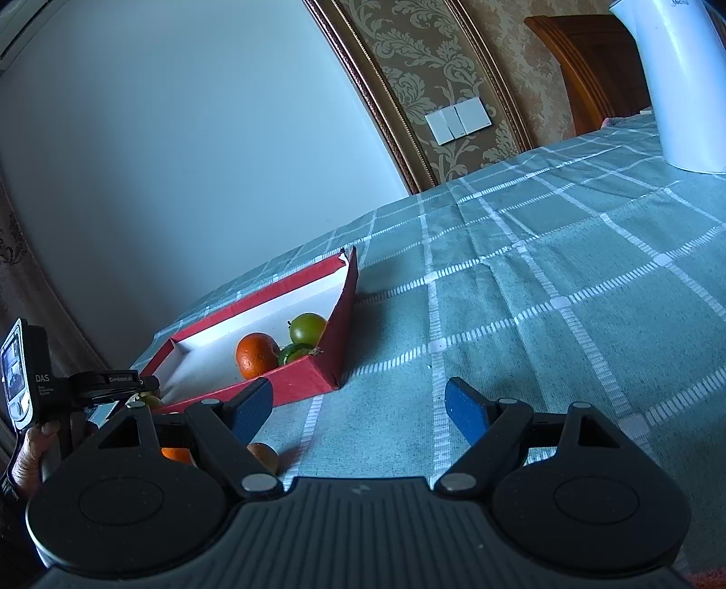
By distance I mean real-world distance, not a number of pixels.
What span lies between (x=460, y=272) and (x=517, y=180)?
0.852ft

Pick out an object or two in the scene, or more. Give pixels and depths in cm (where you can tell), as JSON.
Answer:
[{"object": "orange", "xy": [175, 453]}, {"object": "loose brown fruit", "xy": [263, 456]}, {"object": "green fruit", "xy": [309, 328], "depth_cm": 27.9}, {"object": "tray", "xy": [295, 381], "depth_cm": 23.4}, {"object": "white kettle", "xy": [680, 81]}]

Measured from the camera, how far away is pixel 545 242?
26.7 cm

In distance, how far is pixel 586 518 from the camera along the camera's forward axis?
3.9cm

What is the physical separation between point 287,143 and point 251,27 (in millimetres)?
397

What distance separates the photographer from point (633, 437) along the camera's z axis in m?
0.100

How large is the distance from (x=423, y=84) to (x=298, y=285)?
69.0 centimetres

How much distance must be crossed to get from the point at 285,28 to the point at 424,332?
3.131 feet

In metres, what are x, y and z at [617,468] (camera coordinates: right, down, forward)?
(0.054, 0.035, 0.050)

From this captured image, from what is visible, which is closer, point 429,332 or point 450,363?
point 450,363

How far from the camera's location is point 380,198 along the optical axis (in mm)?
927

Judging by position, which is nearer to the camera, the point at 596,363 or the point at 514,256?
the point at 596,363

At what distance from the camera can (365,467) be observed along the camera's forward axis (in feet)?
0.540

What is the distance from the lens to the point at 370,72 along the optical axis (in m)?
0.718

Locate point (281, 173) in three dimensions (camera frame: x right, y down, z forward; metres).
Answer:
(-0.215, -0.358, 0.875)

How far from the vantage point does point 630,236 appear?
0.684 ft

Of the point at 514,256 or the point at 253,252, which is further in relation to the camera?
the point at 253,252

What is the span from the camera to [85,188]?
2.628ft
